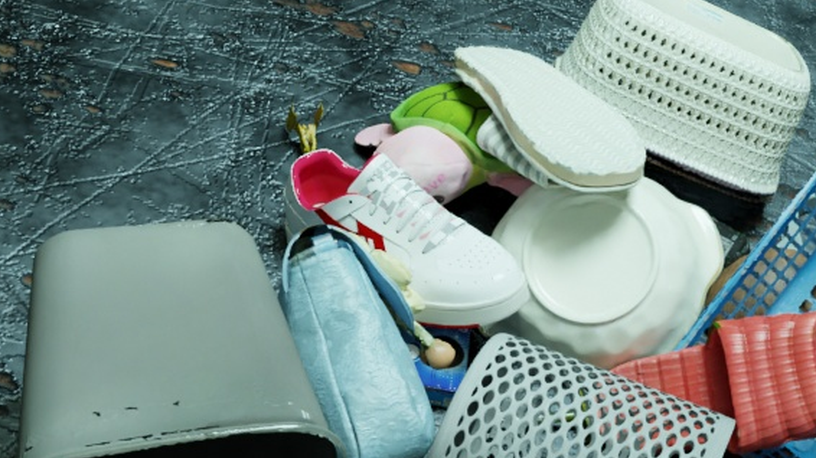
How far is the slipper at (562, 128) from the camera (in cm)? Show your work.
Edges: (454, 51), (641, 177)
Real size parallel to the image plane: about 19.1 cm
Size in pixels = sqrt((641 - 454)^2 + (177 - 51)^2) = 225 px
Focal length: about 1320 px
Distance = focal length * real size / size in pixels = 1320 * 19.1 / 225 = 112.1 cm
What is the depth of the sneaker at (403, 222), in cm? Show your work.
Edges: (299, 155), (505, 318)
Real size parallel to the image plane: about 20.9 cm
Size in pixels = sqrt((505 - 299)^2 + (318 - 155)^2) = 263 px
Distance = focal length * real size / size in pixels = 1320 * 20.9 / 263 = 104.9 cm
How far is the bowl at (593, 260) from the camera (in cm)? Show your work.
Edges: (493, 237), (721, 239)
Real size parallel to the image plane: about 18.7 cm
Size in pixels = sqrt((721 - 493)^2 + (239 - 237)^2) = 228 px
Distance = focal length * real size / size in pixels = 1320 * 18.7 / 228 = 108.3 cm
